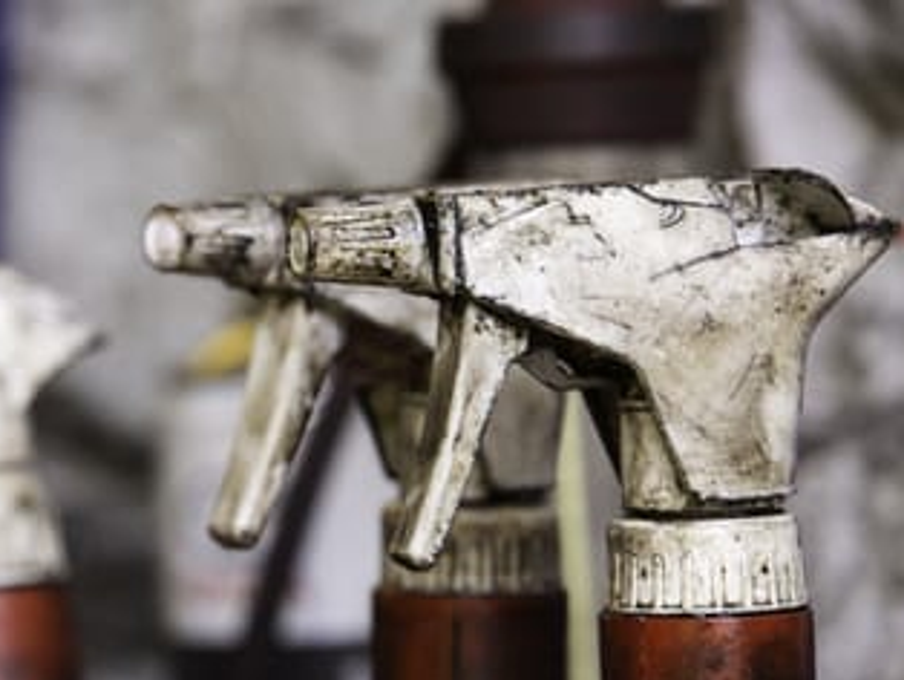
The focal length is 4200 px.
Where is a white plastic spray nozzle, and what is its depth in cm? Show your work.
Location: (617, 321)
Edge pixels: (295, 269), (813, 327)
Span in the image = √((813 − 295)² + (327 − 269)²) = 521 px
Physical span ≈ 8.3 cm
Depth = focal length × physical span / span in the image = 4200 × 8.3 / 521 = 66.9 cm
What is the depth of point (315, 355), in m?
0.742
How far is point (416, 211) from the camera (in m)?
0.668
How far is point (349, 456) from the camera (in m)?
0.989
